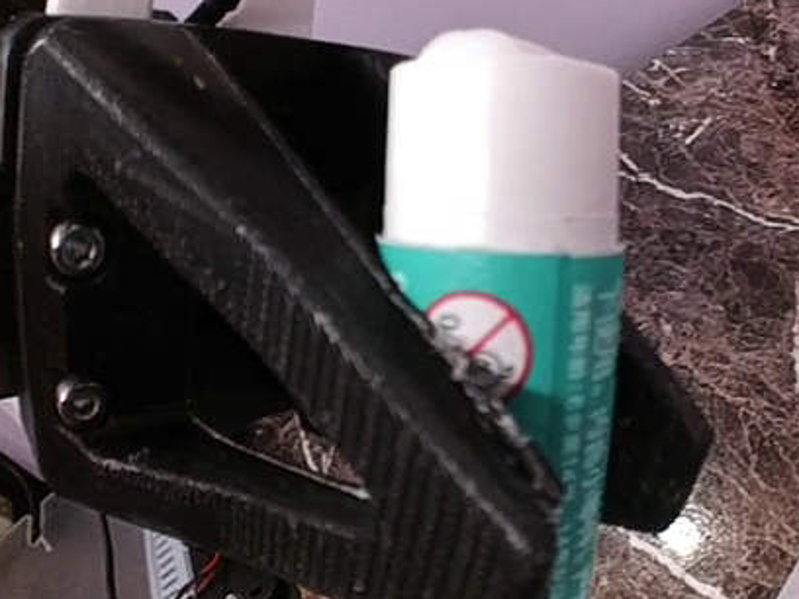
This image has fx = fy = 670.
Can you confirm whether the white cap at x=504, y=126 is wider than 0.01 m? Return JSON.
Answer: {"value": true}
In the camera's frame, what displacement brings the white cap at x=504, y=126 to where the green-and-white glue stick at x=500, y=241 is? Give left/right, up/down and forward/back. Measure in metres. Count left and down and forward as positive. Return JSON.
Answer: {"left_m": 0.000, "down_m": 0.009, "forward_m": 0.000}
